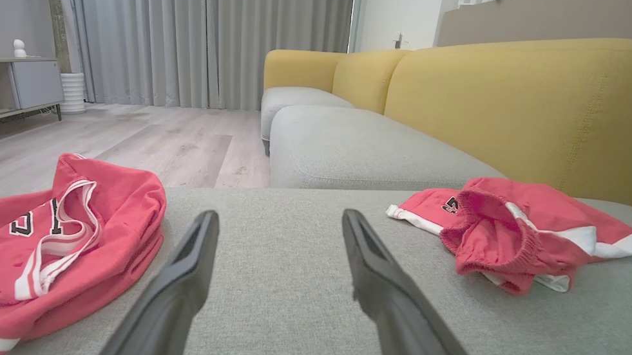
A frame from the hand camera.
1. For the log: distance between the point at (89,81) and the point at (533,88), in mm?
Close to 4003 mm.
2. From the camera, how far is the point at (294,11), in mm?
Its depth is about 3492 mm.
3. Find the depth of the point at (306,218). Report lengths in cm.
Roughly 39.2 cm from the viewpoint.
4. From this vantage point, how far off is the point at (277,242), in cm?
I'd say 33.5 cm.
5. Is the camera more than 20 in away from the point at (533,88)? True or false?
true
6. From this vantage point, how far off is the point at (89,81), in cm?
Depth: 326.9 cm.
